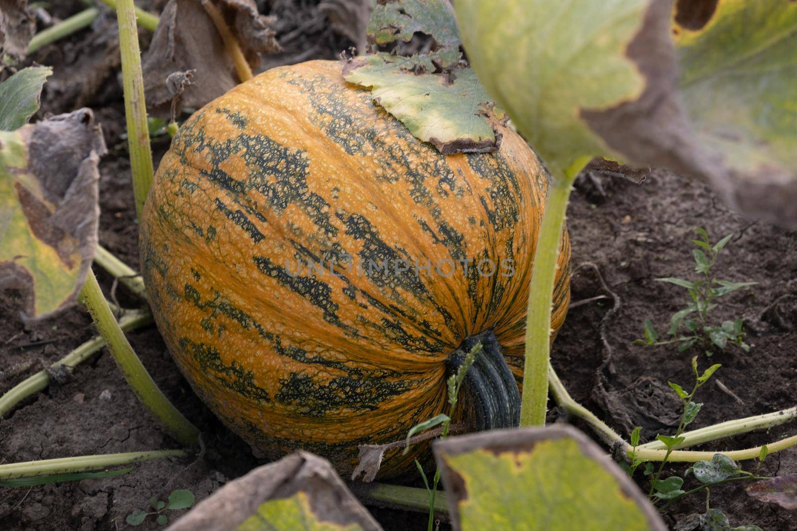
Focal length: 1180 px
Query: Find the depth of the pumpkin stem near 488,383.
[A] 773 mm
[B] 197 mm
[C] 390 mm
Result: A
Query: From the camera, how far is the pumpkin near 334,264?
[A] 734 mm
[B] 519 mm
Result: A
Query: Say which is nearer to the lens: the withered leaf near 379,450 or the weed seedling near 701,306.
[A] the withered leaf
[B] the weed seedling
Result: A
